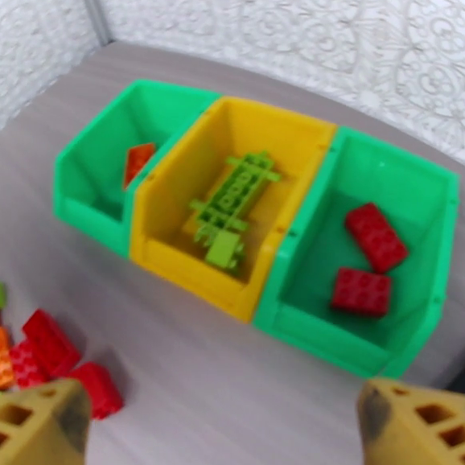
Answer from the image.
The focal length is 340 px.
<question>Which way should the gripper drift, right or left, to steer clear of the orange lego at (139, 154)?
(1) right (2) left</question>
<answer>1</answer>
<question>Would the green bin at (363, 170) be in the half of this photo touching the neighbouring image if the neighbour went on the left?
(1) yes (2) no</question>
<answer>2</answer>
